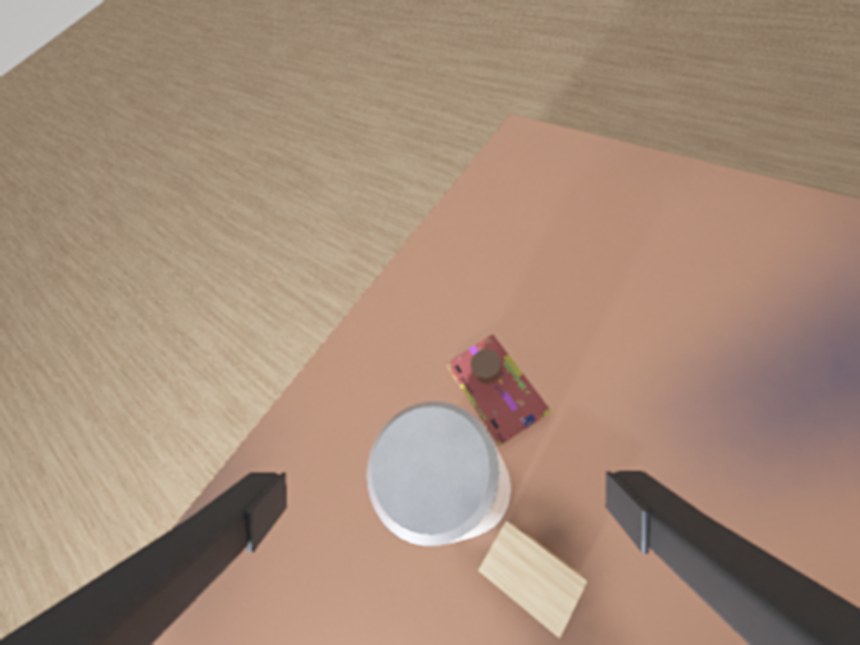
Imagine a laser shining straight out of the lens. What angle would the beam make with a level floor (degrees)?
60°.
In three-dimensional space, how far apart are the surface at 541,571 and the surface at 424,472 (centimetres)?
10.2 centimeters.
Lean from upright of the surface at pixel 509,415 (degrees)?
90°.
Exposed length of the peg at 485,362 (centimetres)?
1.6 centimeters.
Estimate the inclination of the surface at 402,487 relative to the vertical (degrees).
90°.
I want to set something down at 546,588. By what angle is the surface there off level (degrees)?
0°.
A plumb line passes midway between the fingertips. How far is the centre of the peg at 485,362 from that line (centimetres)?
10.1 centimeters.
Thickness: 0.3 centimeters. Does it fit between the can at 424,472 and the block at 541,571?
Yes.
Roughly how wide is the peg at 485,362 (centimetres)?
2.4 centimeters.
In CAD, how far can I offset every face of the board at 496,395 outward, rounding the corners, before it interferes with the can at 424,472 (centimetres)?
0.5 centimeters.
